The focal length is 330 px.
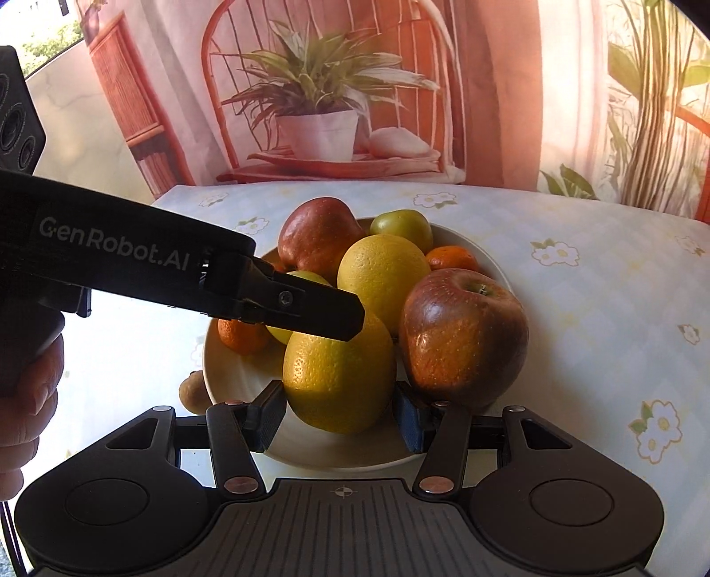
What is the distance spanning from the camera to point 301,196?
14.88 inches

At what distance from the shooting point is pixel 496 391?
4.63 inches

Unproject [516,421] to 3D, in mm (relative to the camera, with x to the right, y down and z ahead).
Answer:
(49, 31, 78)

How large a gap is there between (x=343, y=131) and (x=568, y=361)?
42.2cm

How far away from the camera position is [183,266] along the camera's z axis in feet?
0.199

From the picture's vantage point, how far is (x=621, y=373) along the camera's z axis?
0.146 m

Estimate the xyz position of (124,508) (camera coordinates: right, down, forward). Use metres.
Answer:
(-0.040, 0.037, 0.043)

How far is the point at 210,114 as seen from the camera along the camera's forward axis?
49.2cm

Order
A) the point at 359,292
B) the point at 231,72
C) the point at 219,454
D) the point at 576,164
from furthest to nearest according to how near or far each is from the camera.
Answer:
the point at 231,72 > the point at 576,164 > the point at 359,292 > the point at 219,454

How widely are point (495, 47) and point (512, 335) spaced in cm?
38.1

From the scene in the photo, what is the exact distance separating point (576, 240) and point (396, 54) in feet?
1.016

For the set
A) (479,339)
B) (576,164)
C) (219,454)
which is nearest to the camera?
(219,454)

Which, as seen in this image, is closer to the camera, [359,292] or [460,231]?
[359,292]

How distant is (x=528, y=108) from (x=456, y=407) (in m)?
0.420

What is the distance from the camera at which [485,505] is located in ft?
0.160

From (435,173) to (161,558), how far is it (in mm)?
496

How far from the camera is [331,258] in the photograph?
8.15 inches

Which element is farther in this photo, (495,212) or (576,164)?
(576,164)

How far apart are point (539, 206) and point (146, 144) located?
2.462 ft

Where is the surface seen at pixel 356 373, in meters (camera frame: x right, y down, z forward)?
(0.006, 0.022, 0.117)

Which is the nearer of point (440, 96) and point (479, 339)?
point (479, 339)

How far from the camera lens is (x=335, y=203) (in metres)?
0.217

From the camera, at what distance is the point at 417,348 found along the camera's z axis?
12.5cm
